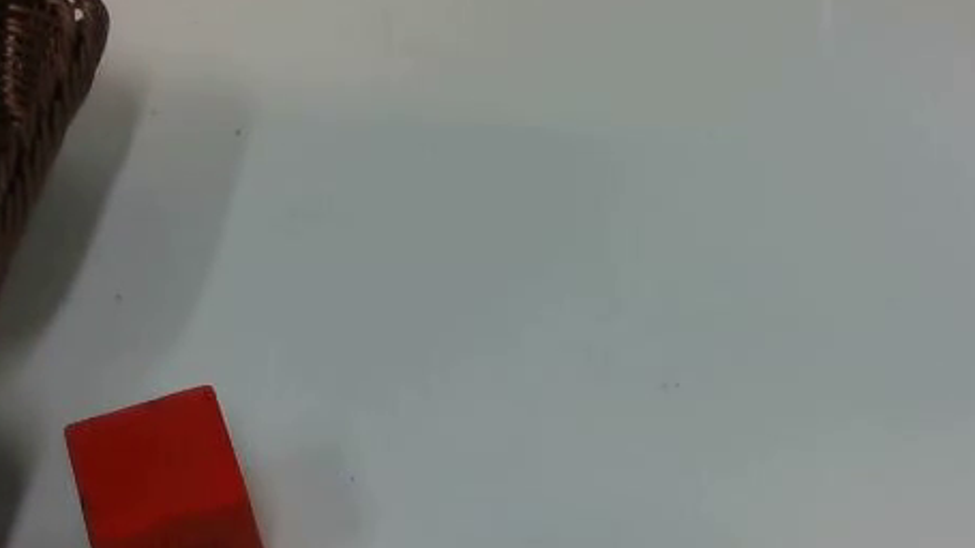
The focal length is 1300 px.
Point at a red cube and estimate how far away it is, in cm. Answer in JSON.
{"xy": [168, 499], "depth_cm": 39.8}
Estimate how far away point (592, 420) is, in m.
0.478
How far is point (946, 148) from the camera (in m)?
0.576
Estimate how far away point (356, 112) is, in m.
0.593
